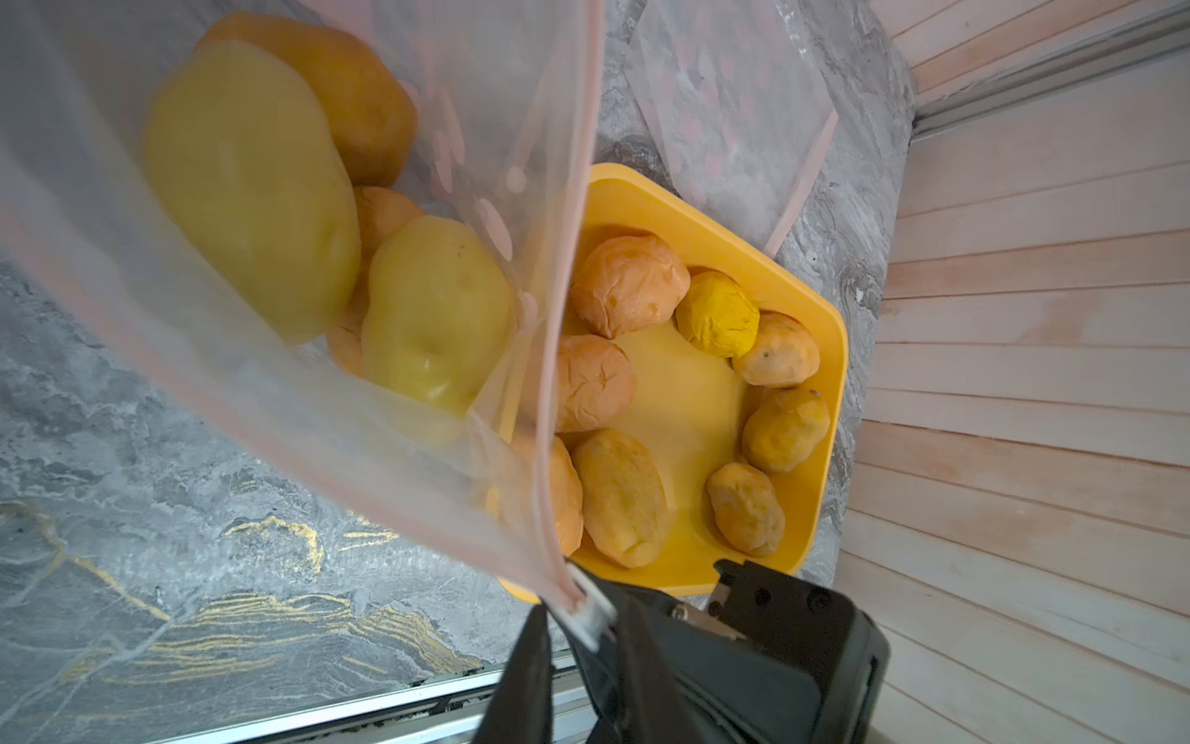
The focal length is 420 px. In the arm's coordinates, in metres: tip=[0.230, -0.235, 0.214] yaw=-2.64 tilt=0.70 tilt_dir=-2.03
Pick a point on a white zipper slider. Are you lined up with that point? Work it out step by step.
White zipper slider: at (590, 606)
Spot straight below the gripper: (575, 608)
Offset right in the image ≈ 0.003 m
Offset up in the image ≈ -0.001 m
Image right, in the arm's axes = (cos(yaw), sin(yaw)) = (cos(-2.64), sin(-2.64)) = (-0.877, -0.481)
Image up, in the arm's axes = (-sin(yaw), cos(yaw)) = (0.481, -0.877)
Move = offset right · image right + offset up · image up = 0.003 · (-0.877, -0.481) + (-0.001) · (0.481, -0.877) = (-0.003, -0.001) m
Target = tip + move = (0.230, -0.235) + (-0.003, -0.001) = (0.227, -0.236) m
Length of the move = √((-0.003)² + (-0.001)²) = 0.003 m
Lined up (within 0.02 m)? 0.003 < 0.02, so yes
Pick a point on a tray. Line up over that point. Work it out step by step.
Tray: at (832, 398)
Spot straight below the gripper: (575, 608)
Offset right in the image ≈ 0.375 m
Offset up in the image ≈ 0.004 m
Image right, in the arm's axes = (cos(yaw), sin(yaw)) = (cos(-2.64), sin(-2.64)) = (-0.877, -0.481)
Image up, in the arm's axes = (-sin(yaw), cos(yaw)) = (0.481, -0.877)
Move = offset right · image right + offset up · image up = 0.375 · (-0.877, -0.481) + 0.004 · (0.481, -0.877) = (-0.327, -0.184) m
Target = tip + move = (0.230, -0.235) + (-0.327, -0.184) = (-0.097, -0.419) m
Length of the move = √((-0.327)² + (-0.184)²) = 0.375 m
Lined up before the move (within 0.02 m)? 0.375 ≥ 0.02, so no
